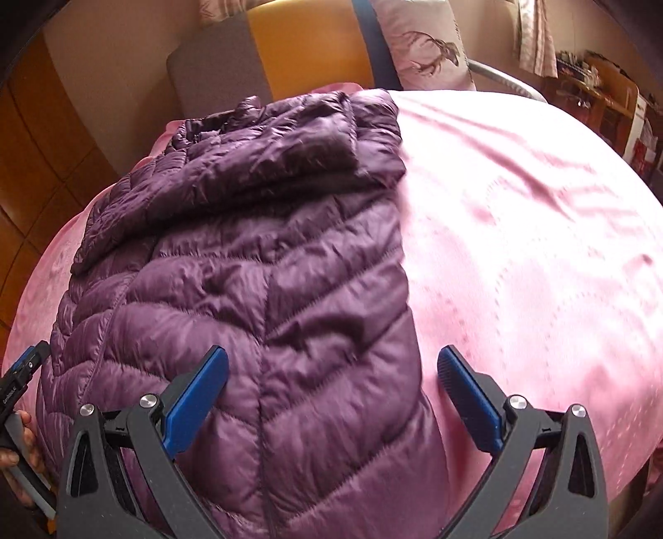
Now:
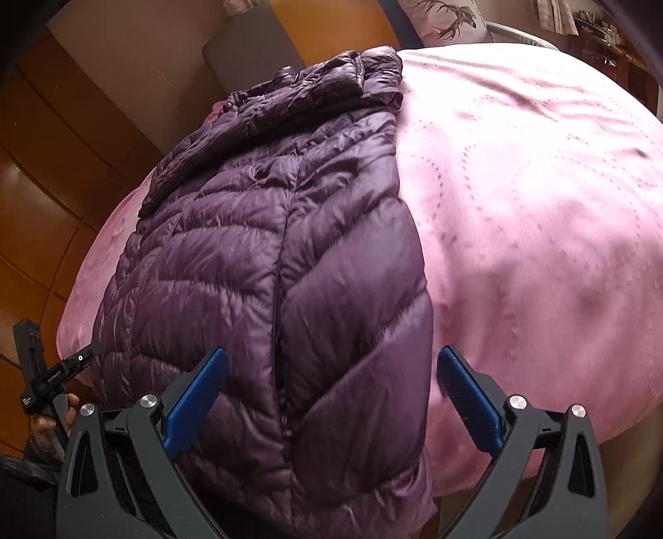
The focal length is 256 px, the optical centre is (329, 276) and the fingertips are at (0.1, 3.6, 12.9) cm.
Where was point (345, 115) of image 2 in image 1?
[330, 200]
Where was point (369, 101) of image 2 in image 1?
[365, 182]
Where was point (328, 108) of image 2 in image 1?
[306, 183]
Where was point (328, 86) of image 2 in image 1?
[310, 149]
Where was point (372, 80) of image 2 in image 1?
[369, 144]
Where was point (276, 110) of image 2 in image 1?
[234, 174]
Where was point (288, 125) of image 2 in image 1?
[247, 197]
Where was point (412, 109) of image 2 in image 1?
[415, 191]
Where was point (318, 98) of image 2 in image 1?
[294, 165]
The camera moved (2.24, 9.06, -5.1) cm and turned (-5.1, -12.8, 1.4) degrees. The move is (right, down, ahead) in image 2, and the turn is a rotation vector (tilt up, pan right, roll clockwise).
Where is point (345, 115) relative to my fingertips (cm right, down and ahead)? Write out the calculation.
In image 1: (330, 200)
Lens distortion: too large to triangulate
Depth ≈ 22.0 cm
Right of the camera ≈ 1.6 cm
Down from the camera ≈ -16.2 cm
Offset = (right, down, depth) - fingertips = (1.6, -16.2, 22.0) - (0.1, 3.6, 12.9) = (1.5, -19.8, 9.1) cm
If I closed now, would that point be between the fingertips? no
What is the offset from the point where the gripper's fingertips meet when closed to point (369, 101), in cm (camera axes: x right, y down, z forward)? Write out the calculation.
In image 1: (365, 182)
Lens distortion: too large to triangulate
Depth ≈ 21.1 cm
Right of the camera ≈ 3.9 cm
Down from the camera ≈ -17.5 cm
Offset = (right, down, depth) - fingertips = (3.9, -17.5, 21.1) - (0.1, 3.6, 12.9) = (3.8, -21.1, 8.2) cm
If I closed now, would that point be between the fingertips? no
